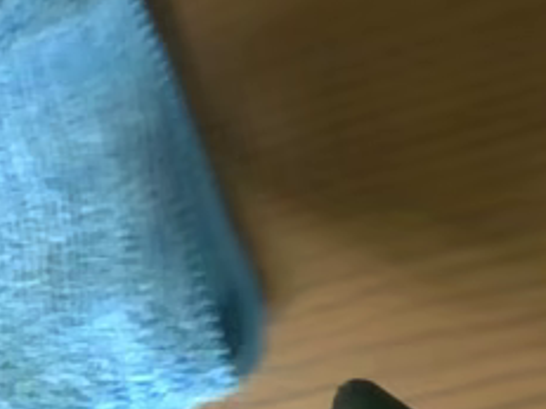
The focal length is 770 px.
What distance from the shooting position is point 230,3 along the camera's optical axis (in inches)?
6.73

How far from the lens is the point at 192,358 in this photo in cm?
16.3

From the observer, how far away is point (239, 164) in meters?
0.170

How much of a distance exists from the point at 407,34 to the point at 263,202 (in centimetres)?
4.5

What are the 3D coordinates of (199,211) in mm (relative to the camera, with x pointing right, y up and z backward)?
(-16, -2, -168)

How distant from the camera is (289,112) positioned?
0.170 meters

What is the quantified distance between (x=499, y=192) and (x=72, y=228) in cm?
8.8

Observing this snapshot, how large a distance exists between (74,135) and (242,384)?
6.5 cm

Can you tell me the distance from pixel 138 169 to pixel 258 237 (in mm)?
30

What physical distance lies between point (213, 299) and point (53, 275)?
0.036 metres

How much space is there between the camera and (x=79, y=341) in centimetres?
16.5

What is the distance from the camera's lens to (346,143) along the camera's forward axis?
16.8 centimetres

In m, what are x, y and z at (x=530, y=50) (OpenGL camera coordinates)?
(0.049, 0.031, -0.166)

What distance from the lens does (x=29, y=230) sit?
0.557 ft

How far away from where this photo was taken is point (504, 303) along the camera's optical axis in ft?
0.541

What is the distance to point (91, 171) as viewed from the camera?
16.9cm

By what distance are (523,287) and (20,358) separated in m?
0.105

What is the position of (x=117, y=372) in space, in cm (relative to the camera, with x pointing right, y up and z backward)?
(-3.4, -3.6, -16.4)
